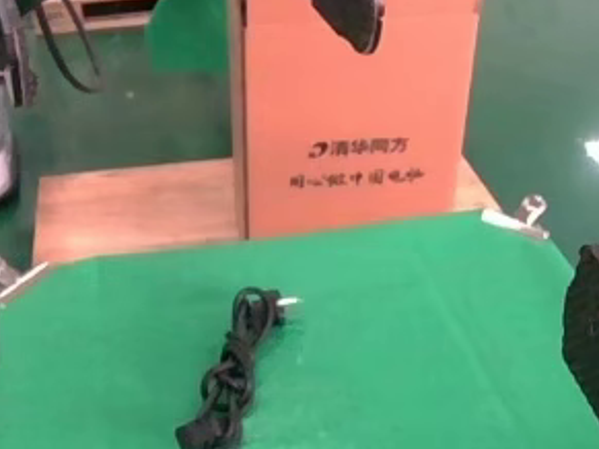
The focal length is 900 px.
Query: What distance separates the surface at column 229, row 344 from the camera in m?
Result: 0.82 m.
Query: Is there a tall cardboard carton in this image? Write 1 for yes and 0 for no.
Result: 1
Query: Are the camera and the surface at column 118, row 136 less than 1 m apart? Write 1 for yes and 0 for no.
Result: 0
